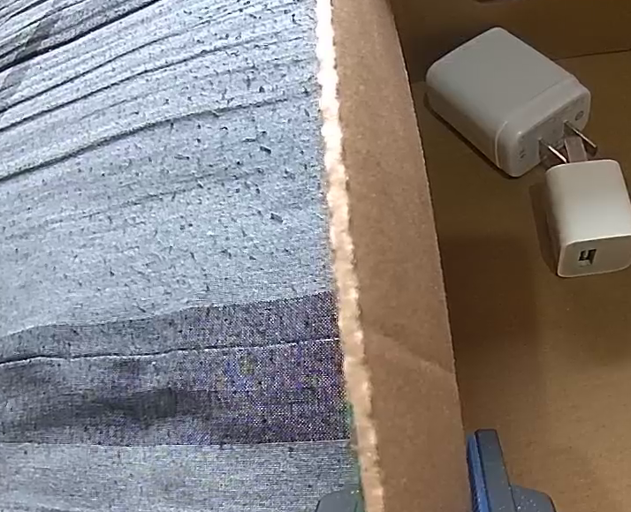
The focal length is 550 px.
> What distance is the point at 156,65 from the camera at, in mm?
~304 mm.
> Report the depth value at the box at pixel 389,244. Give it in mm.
~88 mm.
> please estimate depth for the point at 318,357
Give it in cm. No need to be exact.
~19 cm.
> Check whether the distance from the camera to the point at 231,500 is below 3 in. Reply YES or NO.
NO.
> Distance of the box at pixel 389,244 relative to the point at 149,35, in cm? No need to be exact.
~30 cm.
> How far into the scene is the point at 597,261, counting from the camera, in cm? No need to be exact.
~16 cm.
